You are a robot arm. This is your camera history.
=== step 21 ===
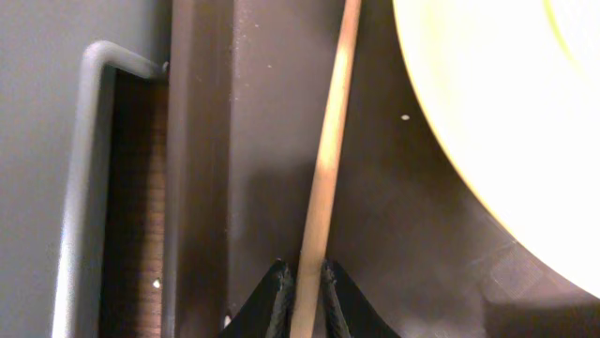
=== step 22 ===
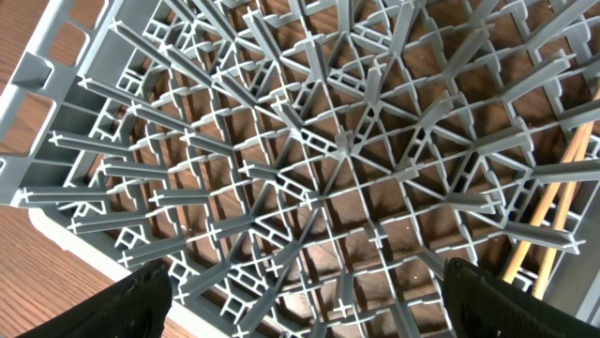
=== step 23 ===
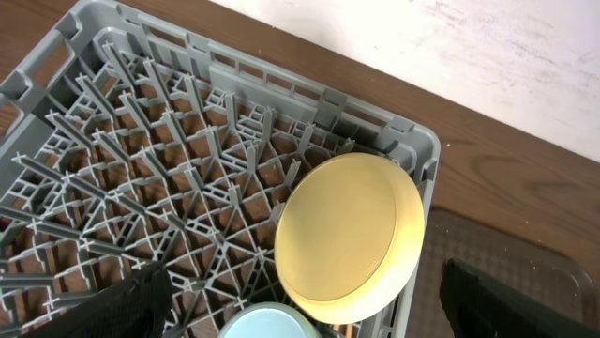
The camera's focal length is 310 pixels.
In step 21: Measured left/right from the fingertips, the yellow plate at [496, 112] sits 5.8 cm to the right.
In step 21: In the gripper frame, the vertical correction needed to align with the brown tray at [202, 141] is 3.9 cm up.
